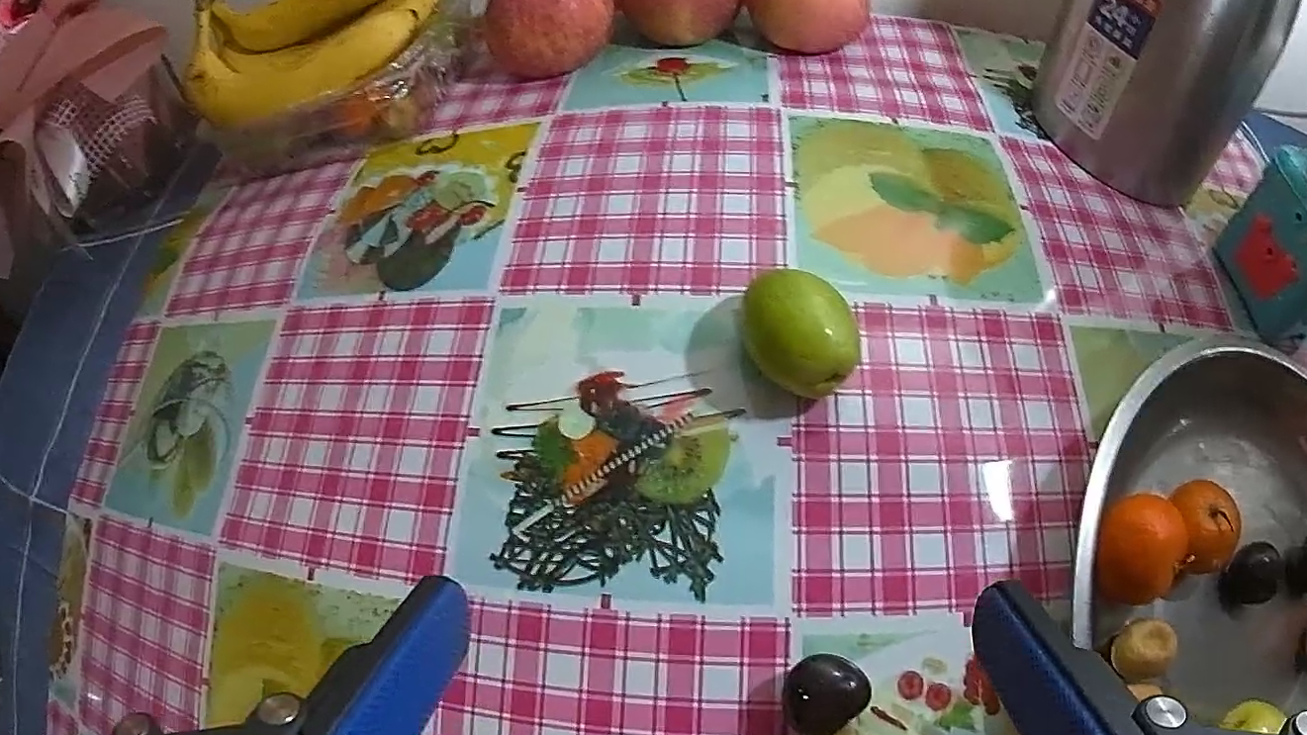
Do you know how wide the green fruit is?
4.7 centimetres.
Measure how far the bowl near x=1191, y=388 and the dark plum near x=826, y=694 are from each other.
19.5 centimetres.
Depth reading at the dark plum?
16.1 centimetres.
